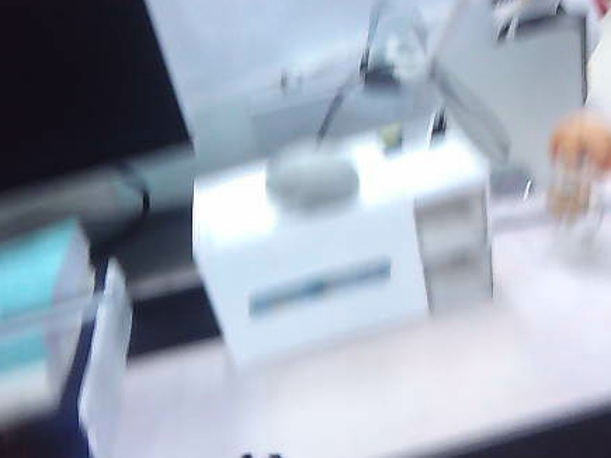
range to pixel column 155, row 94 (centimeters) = 48.9
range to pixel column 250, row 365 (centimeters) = 54.3
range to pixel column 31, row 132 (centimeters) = 48.8
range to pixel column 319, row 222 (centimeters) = 49.9
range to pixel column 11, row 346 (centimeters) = 49.6
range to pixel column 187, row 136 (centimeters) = 50.7
